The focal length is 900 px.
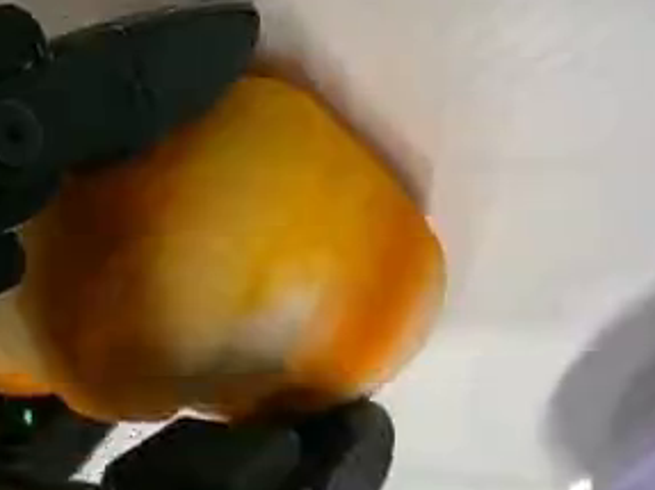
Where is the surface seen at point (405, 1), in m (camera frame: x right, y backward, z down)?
(0.011, -0.138, -0.036)

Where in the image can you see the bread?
(217,265)

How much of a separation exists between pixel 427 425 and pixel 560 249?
8.6cm

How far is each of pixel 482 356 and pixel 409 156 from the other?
73mm

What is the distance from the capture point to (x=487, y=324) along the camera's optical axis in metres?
0.208

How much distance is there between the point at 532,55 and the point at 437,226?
0.144ft

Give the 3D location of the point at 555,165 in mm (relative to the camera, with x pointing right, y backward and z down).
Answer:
(39, -164, -14)

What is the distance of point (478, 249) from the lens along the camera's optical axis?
185mm

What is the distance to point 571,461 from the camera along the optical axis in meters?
0.263

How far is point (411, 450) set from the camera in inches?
10.47

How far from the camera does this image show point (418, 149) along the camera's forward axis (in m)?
0.163

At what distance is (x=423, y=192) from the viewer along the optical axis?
0.563ft

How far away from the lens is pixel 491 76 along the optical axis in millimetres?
149

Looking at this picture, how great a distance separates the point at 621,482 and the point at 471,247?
0.221ft

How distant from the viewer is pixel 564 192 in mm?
170

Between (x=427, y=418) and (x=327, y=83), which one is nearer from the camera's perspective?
(x=327, y=83)
